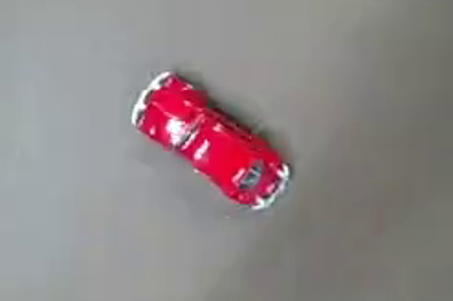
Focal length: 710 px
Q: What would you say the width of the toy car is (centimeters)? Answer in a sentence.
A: For the toy car, the width is 4.4 cm.
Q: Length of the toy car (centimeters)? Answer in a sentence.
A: The physical length of the toy car comes to roughly 11.7 cm.
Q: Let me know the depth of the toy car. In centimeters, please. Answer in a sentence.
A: The toy car is at a depth of 47.2 cm.
